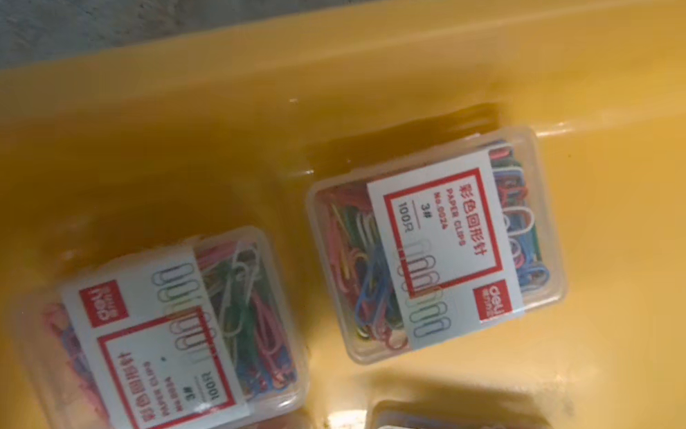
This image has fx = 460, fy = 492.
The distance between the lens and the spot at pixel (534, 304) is 13.0 centimetres.
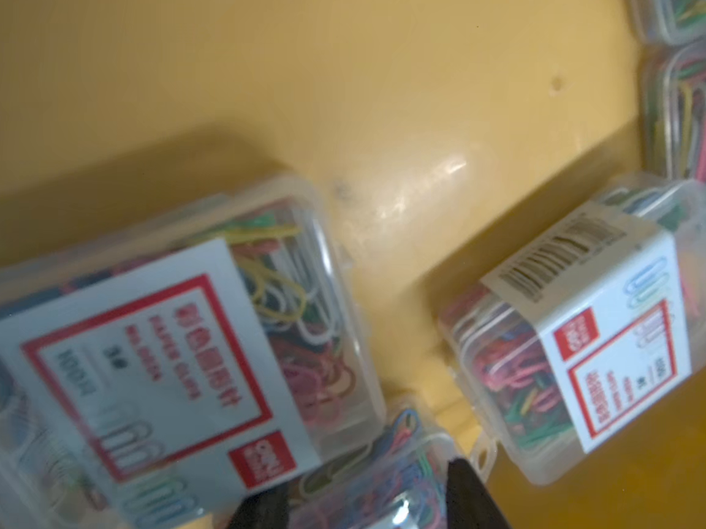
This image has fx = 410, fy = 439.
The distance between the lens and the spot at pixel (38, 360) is 6.6 centimetres.
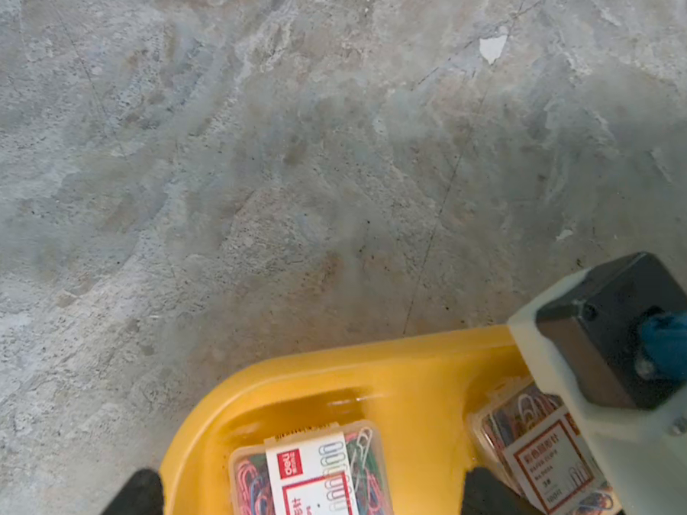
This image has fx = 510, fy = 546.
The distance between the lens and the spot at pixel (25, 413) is 23.7 centimetres.
